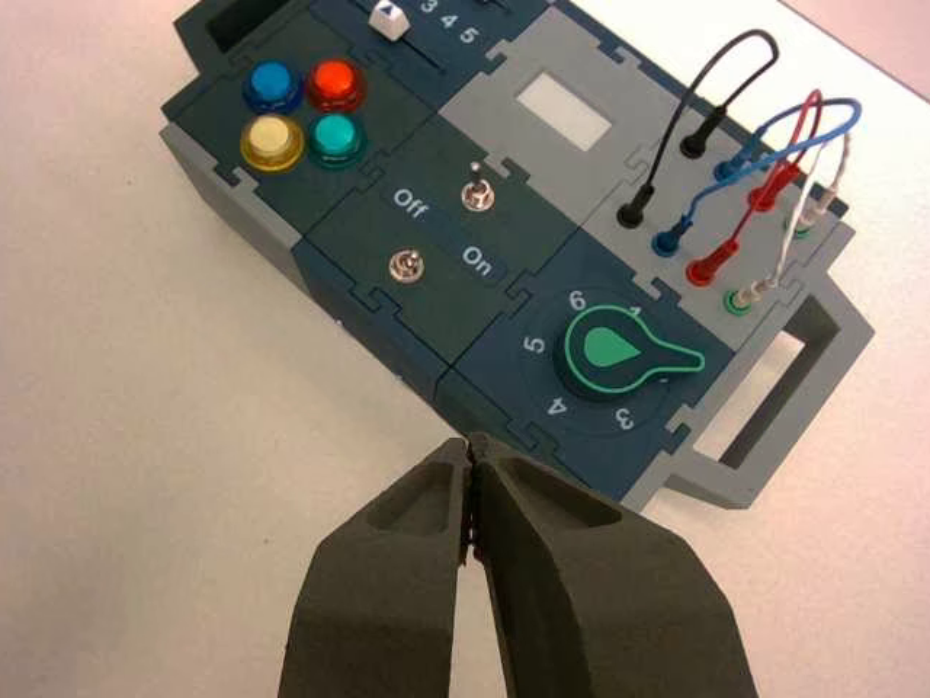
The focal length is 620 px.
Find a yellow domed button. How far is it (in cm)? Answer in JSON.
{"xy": [272, 138], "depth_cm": 31.7}
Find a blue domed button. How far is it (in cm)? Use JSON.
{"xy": [272, 86], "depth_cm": 32.5}
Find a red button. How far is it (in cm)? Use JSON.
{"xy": [336, 83], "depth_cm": 32.6}
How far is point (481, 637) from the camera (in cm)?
34.8
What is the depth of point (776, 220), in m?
0.322
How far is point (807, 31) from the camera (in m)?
0.460
